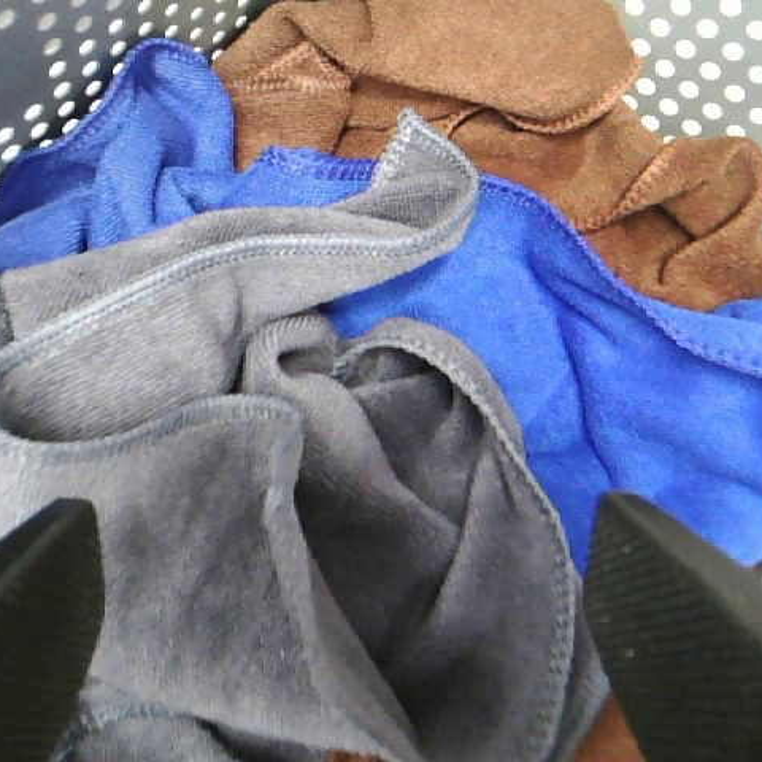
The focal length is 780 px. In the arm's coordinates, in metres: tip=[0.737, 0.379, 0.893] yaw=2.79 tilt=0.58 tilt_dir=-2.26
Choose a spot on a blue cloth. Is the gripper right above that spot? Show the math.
Blue cloth: at (718, 413)
Where the gripper would land: (295, 536)
Offset right in the image: about 0.132 m
Offset up in the image: about 0.033 m
Image right, in the arm's axes = (cos(yaw), sin(yaw)) = (cos(2.79), sin(2.79)) = (-0.939, 0.344)
Image up, in the arm's axes = (-sin(yaw), cos(yaw)) = (-0.344, -0.939)
Move = offset right * image right + offset up * image up = 0.132 * (-0.939, 0.344) + 0.033 * (-0.344, -0.939) = (-0.135, 0.014) m
Goal = tip + move = (0.737, 0.379) + (-0.135, 0.014) = (0.602, 0.393) m
Distance to move = sqrt((-0.135)^2 + 0.014^2) = 0.136 m
Lined up (within 0.02 m)? 0.136 >= 0.02, so no
